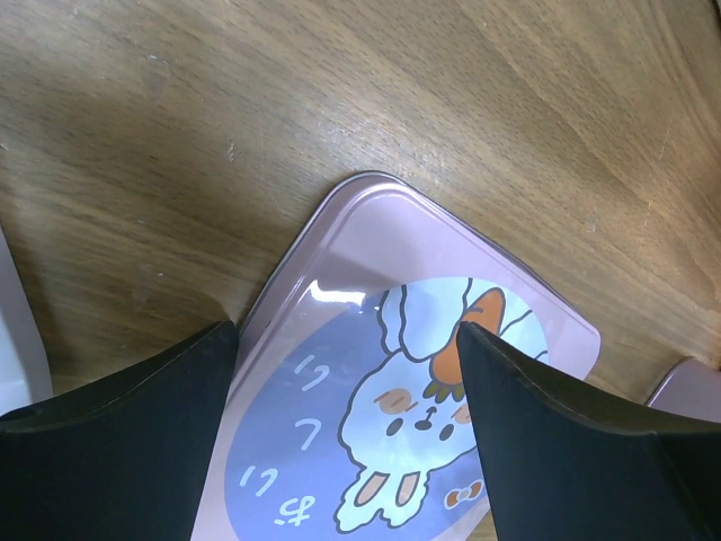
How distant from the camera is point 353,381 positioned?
171 millimetres

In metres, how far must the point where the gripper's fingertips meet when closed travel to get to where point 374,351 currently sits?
0.025

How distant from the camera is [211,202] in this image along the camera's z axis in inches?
5.29

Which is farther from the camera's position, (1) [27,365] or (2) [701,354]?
(2) [701,354]

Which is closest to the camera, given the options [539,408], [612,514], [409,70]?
[612,514]

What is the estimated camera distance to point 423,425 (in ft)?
0.651

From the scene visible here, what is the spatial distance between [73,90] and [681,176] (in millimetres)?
266

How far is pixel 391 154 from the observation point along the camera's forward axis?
6.03 inches

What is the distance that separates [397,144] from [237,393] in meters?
0.102

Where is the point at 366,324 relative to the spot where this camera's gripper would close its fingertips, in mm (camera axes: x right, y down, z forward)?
(8, -1, 14)

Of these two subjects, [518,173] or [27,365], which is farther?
[518,173]

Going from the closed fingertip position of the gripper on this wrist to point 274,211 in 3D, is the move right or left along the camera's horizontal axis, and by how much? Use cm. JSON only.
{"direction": "left", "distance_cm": 2.3}

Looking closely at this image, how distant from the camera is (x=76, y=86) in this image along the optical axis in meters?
0.110

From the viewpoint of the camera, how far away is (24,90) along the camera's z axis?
0.348ft

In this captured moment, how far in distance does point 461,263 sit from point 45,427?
140 mm

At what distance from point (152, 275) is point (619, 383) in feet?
0.931

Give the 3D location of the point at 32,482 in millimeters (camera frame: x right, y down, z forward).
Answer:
(-45, 28, 60)

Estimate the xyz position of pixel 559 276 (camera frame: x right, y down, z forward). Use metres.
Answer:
(0.096, 0.000, 0.216)

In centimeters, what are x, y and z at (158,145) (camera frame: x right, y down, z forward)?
(-5.7, -3.6, 12.3)

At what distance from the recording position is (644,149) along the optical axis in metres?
0.207

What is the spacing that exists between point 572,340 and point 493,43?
151mm

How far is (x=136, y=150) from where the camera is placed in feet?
0.396

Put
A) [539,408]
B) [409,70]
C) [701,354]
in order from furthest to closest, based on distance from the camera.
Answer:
[701,354], [409,70], [539,408]

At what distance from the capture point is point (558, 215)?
20.0cm

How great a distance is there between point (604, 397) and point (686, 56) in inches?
7.55

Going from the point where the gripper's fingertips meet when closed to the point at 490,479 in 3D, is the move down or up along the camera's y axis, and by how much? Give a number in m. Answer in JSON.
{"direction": "down", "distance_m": 0.035}
